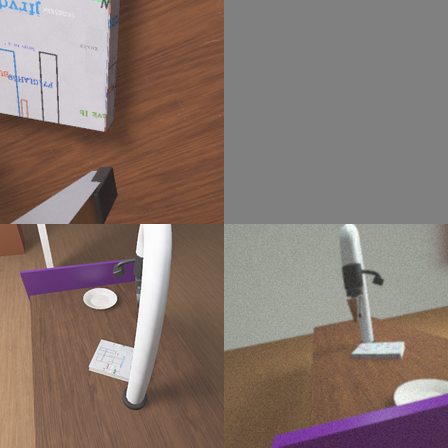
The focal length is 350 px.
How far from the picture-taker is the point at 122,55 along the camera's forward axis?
33.7 cm

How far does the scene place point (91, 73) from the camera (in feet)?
1.07

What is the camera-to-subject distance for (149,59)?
33.0 centimetres

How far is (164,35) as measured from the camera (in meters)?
0.32

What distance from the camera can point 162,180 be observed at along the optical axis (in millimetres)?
385

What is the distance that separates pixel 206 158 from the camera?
35.6cm
